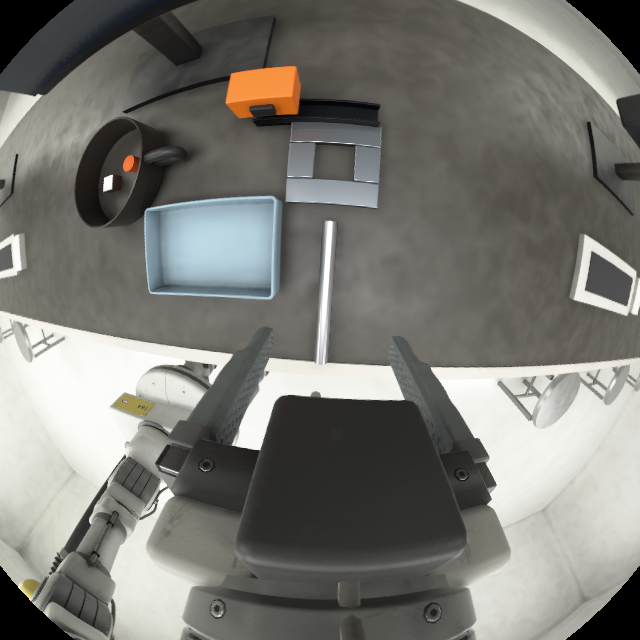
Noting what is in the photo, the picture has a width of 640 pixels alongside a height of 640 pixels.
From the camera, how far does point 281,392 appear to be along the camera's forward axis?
1.472 metres

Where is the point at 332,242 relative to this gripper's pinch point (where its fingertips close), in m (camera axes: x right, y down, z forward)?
(0.009, -0.122, 0.153)

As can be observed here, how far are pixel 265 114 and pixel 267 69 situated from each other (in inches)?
2.45

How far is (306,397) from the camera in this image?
4.9 centimetres

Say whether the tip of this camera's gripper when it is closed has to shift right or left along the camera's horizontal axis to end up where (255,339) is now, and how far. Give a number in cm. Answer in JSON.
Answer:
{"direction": "left", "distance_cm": 4.8}

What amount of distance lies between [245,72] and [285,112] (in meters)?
0.078

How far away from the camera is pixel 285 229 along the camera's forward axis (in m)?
0.336

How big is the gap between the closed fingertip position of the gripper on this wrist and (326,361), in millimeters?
228

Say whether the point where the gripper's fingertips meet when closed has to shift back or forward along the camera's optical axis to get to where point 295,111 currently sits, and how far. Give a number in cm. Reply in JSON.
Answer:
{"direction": "forward", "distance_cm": 5.5}

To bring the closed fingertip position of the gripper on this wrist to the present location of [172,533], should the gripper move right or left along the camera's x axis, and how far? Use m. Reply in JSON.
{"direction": "left", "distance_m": 0.038}

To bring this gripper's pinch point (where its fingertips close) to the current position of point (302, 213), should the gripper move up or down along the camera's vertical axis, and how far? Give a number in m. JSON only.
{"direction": "up", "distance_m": 0.169}

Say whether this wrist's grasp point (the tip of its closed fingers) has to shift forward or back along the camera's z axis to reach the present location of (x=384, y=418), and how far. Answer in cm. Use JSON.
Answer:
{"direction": "back", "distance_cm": 12.5}

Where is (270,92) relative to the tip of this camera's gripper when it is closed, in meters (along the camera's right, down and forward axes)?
(-0.063, -0.269, 0.015)

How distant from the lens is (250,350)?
13.0 cm

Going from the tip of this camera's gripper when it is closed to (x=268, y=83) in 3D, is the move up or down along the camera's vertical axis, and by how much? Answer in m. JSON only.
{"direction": "up", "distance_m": 0.283}

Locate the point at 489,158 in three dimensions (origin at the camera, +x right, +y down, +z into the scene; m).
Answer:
(0.282, -0.268, 0.271)

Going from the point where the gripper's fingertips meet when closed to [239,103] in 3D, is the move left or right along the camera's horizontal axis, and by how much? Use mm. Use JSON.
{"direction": "left", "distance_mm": 101}

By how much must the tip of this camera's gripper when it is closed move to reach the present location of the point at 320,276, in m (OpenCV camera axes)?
(-0.007, -0.078, 0.174)

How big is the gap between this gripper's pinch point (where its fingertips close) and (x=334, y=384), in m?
1.322

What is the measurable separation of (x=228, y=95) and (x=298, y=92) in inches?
3.42
